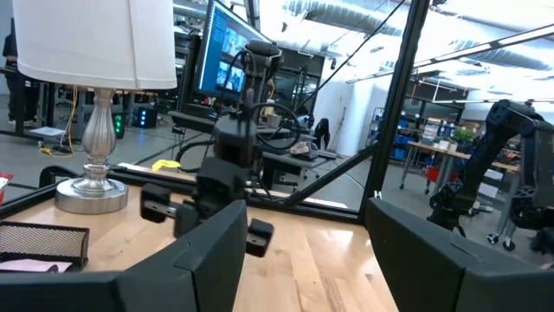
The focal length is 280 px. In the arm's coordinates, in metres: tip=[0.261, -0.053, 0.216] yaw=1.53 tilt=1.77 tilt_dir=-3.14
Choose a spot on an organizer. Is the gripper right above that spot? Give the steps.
Organizer: pixel (37, 242)
Where the gripper would land: below the picture
Error right in the picture ≈ -0.296 m
Error up in the picture ≈ 0.240 m
Picture right, in the arm's axes = (cos(yaw), sin(yaw)) = (cos(1.53), sin(1.53)) = (0.041, 0.999)
Picture up, in the arm's axes = (-sin(yaw), cos(yaw)) = (-0.999, 0.041)
Move = error right × picture right + error up × picture up = -0.296 × (0.041, 0.999) + 0.240 × (-0.999, 0.041) = (-0.252, -0.286) m
Goal = tip + move = (0.261, -0.053) + (-0.252, -0.286) = (0.009, -0.339) m
Length of the move = √((-0.252)² + (-0.286)²) = 0.381 m
Lined up (within 0.02 m)? 0.381 ≥ 0.02, so no
